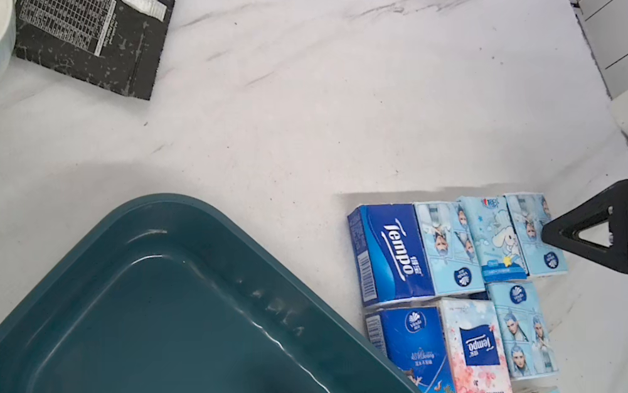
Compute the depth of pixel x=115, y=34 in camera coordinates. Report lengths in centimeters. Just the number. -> 31.0
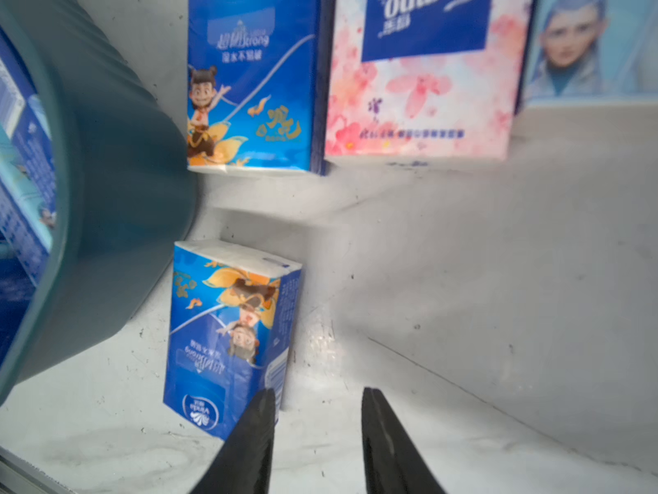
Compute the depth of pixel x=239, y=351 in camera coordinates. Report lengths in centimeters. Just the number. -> 10.4
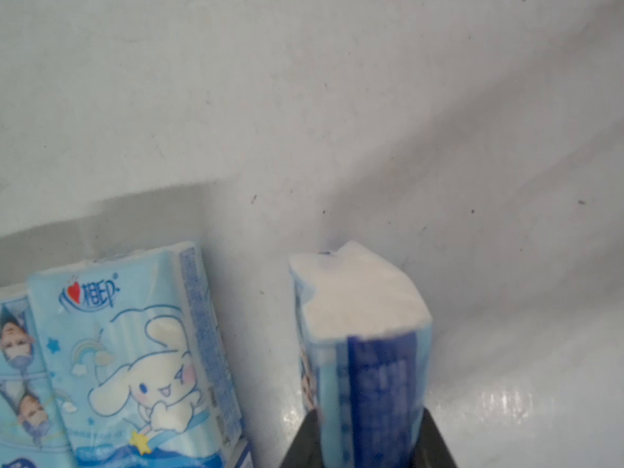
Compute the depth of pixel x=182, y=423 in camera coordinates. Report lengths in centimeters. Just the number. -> 12.7
